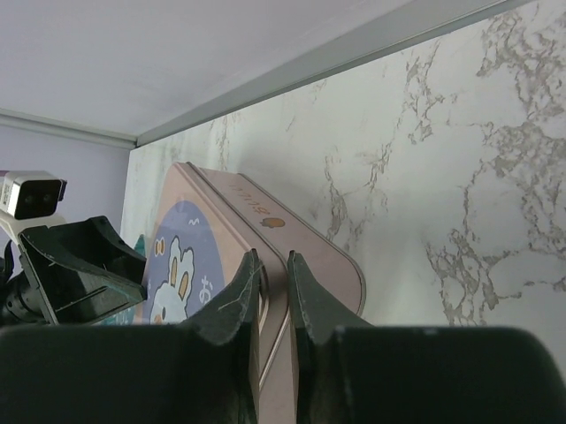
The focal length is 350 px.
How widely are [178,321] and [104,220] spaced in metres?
0.20

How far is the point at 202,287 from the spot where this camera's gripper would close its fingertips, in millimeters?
70

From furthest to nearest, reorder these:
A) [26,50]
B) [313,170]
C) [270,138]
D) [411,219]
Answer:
[26,50] > [270,138] > [313,170] > [411,219]

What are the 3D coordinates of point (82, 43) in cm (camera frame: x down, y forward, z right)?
(-15.3, 30.9, -18.0)

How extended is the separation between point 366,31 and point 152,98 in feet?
1.13

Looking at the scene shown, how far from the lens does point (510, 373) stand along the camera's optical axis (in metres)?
0.03

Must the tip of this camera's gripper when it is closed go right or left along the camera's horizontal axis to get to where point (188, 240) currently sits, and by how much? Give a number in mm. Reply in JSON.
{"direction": "left", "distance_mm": 58}

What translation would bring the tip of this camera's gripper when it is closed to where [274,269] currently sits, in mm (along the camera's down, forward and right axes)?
(3, -4, -1)

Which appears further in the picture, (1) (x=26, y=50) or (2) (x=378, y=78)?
(1) (x=26, y=50)

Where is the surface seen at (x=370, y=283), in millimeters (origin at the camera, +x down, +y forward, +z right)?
(36, 175, 45)

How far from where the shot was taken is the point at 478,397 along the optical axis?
2.9cm

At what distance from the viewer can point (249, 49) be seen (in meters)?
0.28

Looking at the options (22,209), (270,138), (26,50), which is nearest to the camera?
(270,138)

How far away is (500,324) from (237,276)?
0.10 m

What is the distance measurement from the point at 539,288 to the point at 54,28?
1.222 feet

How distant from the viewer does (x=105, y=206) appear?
77.5 cm

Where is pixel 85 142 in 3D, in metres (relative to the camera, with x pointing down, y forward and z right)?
(-0.153, 0.744, -0.426)

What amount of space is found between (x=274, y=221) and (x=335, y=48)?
12.4 cm

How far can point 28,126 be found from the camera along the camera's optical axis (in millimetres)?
674

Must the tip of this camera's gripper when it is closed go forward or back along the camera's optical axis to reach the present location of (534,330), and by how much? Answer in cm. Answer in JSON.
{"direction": "back", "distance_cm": 3.3}

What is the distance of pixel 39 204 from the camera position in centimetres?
31.5

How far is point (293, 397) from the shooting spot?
0.15 m

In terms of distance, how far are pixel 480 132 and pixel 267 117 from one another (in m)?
0.17

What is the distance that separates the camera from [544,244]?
0.382 ft

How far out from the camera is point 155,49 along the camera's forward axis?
0.30 m

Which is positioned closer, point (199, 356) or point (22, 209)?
point (199, 356)
